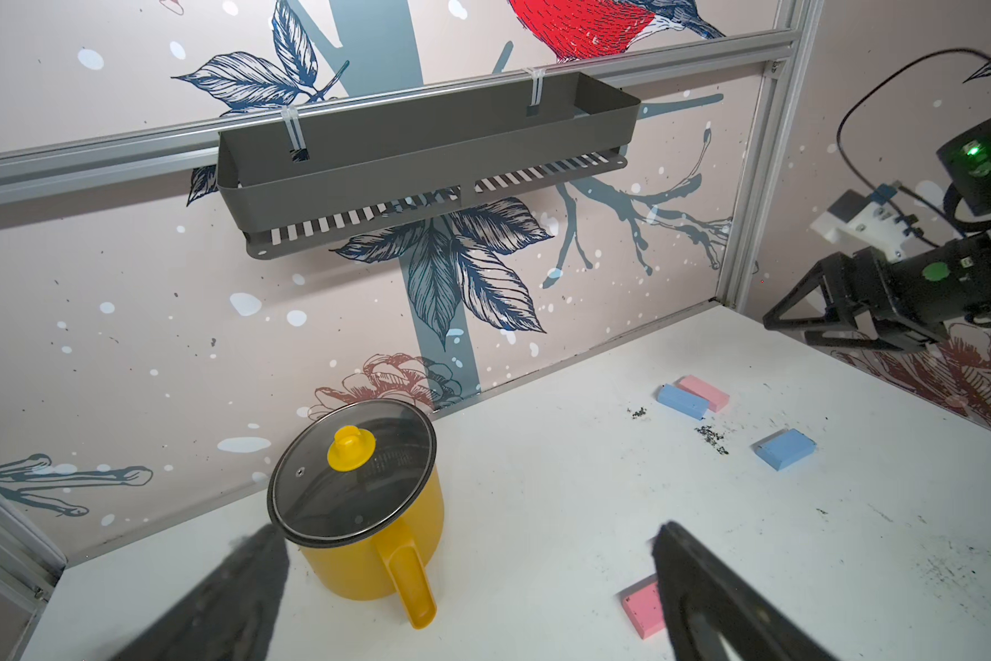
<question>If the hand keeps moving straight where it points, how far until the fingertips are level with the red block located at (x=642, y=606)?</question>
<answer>137 mm</answer>
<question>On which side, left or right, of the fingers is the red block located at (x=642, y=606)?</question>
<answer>right</answer>
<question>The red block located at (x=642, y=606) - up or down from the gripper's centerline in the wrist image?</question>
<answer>down</answer>
